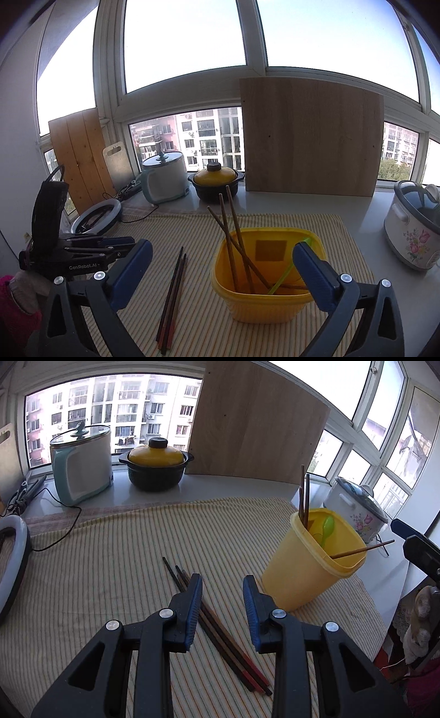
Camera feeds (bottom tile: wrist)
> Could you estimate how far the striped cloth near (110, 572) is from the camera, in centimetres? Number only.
24.1
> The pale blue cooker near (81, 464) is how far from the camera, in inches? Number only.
10.4
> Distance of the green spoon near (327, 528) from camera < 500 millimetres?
yes
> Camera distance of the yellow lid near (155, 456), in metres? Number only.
0.367
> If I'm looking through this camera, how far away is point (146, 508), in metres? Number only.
0.356
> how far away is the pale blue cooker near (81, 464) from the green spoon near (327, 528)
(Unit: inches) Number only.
19.7
